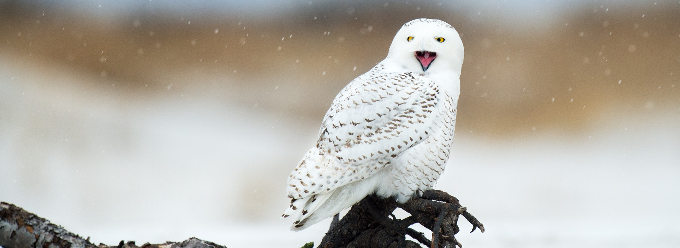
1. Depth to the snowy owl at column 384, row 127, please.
Around 4.9 feet.
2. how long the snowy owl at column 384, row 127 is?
Around 1.8 feet.
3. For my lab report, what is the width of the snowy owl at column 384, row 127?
Around 0.9 feet.
